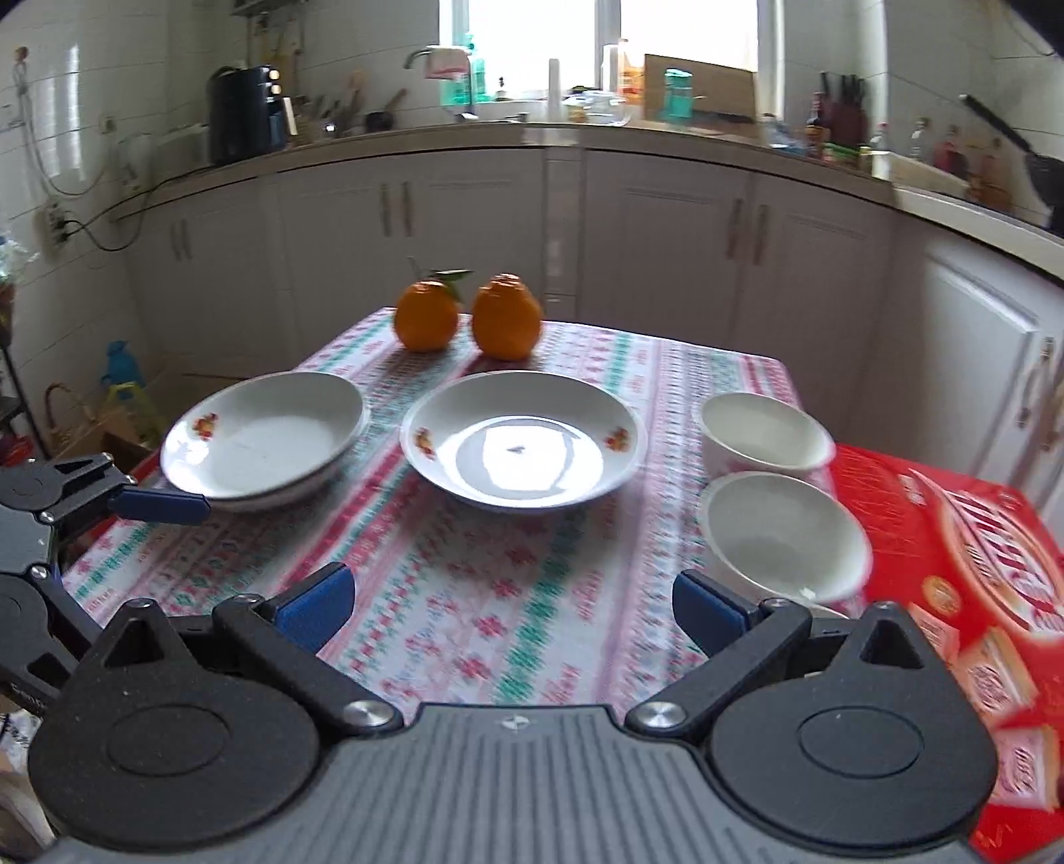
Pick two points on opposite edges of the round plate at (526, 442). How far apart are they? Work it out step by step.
Real span ≈ 18.0 cm
Opposite edges: (400, 441), (645, 441)
Apparent span = 645 - 400 = 245 px
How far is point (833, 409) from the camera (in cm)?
110.1
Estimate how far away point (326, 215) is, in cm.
113.2
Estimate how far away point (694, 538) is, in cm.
32.1
